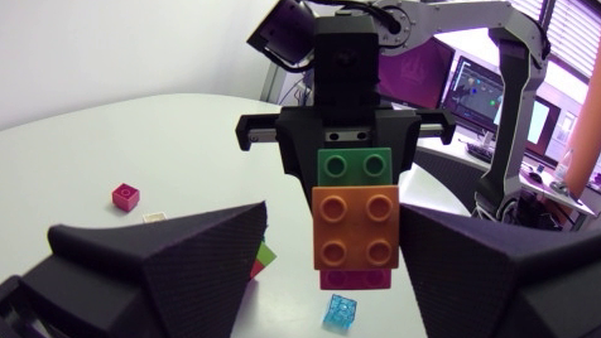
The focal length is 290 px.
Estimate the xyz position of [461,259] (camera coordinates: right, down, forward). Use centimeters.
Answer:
(4.3, 2.6, 6.7)

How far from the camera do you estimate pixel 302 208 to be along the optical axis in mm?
506

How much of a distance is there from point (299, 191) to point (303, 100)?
1.147 m

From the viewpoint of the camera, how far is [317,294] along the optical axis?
1.113 ft

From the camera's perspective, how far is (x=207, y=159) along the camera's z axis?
0.561m

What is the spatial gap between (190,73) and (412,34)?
2.736ft

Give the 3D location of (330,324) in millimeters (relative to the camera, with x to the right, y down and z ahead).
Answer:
(30, 183, 300)

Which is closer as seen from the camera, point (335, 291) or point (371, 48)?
point (371, 48)

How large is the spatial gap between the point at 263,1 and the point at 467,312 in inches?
49.81

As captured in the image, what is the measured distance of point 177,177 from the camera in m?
0.473

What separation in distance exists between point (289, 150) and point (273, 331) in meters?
0.208

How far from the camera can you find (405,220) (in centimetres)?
10.3

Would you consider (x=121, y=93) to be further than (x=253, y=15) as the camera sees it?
No

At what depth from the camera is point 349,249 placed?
0.340 feet

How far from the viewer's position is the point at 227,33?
0.973 meters

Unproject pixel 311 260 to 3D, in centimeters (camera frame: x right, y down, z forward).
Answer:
(1.3, 13.1, 39.5)

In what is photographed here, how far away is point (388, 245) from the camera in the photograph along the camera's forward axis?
0.100m

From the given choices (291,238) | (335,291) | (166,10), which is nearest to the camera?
(335,291)

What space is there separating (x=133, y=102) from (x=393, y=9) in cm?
70.5

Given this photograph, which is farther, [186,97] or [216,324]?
[186,97]

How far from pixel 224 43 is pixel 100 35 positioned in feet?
1.789

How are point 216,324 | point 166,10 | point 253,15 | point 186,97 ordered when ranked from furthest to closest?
point 253,15 → point 186,97 → point 166,10 → point 216,324

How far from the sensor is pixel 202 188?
0.471 metres
